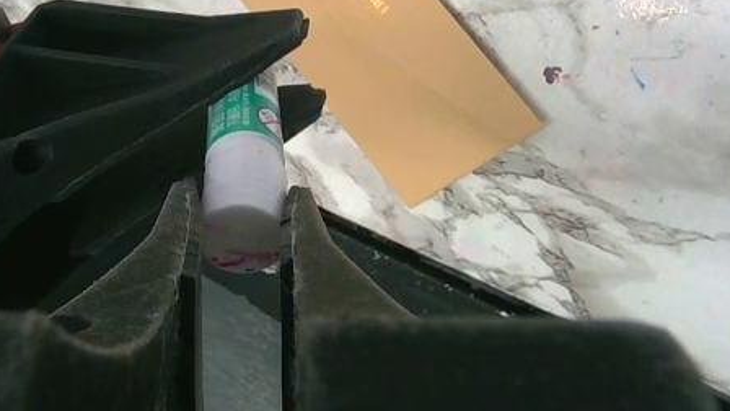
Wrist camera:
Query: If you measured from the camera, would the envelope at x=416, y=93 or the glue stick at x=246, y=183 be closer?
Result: The glue stick
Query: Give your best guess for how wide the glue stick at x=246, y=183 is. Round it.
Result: 2cm
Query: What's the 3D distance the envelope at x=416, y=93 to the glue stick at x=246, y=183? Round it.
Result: 22cm
